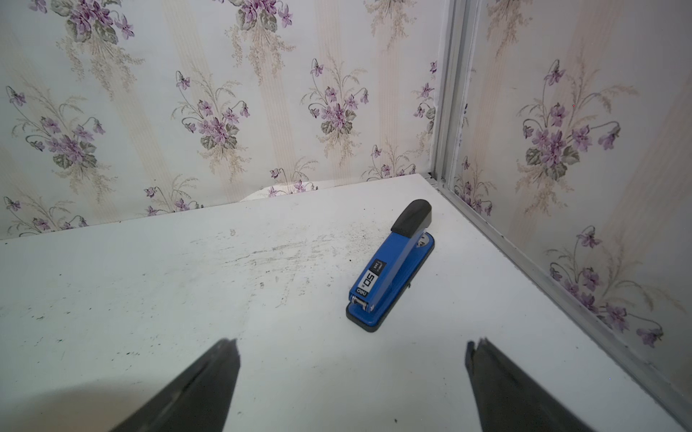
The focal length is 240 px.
Seen from the camera, pixel [518, 43] lies at a depth of 13.9 in.
Between pixel [314, 107] and pixel [237, 388], the one lying at greater depth is pixel [314, 107].
Along the camera's viewing axis, pixel [610, 248] is 10.8 in out.
Looking through the camera, pixel [270, 340] is about 9.2 in away.
Pixel [65, 250] is at a depth of 14.8 in.
